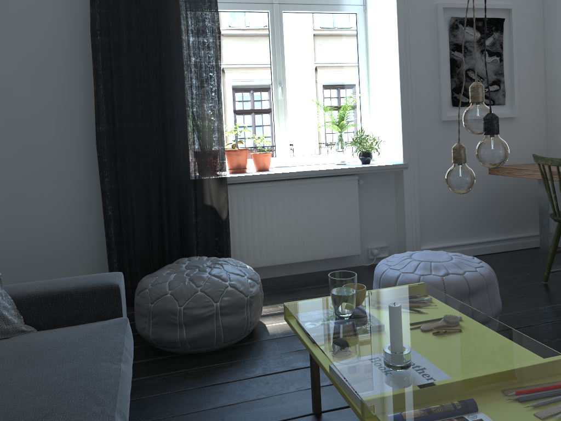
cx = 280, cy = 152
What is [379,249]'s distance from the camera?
3705mm

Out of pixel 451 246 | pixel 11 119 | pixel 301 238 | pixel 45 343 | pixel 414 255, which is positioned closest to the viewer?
pixel 45 343

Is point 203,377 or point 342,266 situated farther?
point 342,266

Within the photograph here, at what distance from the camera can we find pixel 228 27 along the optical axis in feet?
12.3

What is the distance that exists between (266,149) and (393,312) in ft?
7.86

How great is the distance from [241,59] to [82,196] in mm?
1567

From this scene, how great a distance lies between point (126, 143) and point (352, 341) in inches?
313

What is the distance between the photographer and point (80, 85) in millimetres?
3029

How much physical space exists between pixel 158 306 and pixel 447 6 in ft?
9.64

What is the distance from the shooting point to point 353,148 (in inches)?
159

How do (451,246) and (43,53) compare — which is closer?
(43,53)

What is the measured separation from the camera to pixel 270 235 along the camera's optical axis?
3399 millimetres

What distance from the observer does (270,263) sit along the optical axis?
11.2 ft

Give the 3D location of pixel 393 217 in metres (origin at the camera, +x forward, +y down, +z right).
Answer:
(3.75, 0.50, 0.88)

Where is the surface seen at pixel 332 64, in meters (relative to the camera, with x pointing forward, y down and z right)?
(3.98, -0.73, 0.43)

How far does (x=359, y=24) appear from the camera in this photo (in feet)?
13.2

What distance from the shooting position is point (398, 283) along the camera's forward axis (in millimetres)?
2246

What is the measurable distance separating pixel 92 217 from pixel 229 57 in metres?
1.57

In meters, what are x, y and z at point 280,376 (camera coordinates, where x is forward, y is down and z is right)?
(2.07, 0.96, 0.00)

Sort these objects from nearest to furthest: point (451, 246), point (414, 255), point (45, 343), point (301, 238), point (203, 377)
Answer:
point (45, 343) < point (203, 377) < point (414, 255) < point (301, 238) < point (451, 246)

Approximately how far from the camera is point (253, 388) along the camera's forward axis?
1987 millimetres

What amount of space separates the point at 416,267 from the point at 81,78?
2.27 m

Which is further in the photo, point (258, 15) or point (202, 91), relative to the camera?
point (258, 15)
